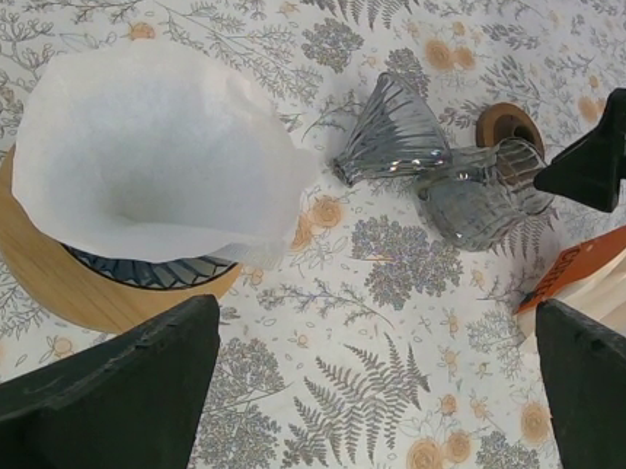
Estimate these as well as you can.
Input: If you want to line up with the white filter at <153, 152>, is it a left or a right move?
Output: Left.
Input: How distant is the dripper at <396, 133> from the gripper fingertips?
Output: 35.8 cm.
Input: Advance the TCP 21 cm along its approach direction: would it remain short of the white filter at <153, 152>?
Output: Nope.
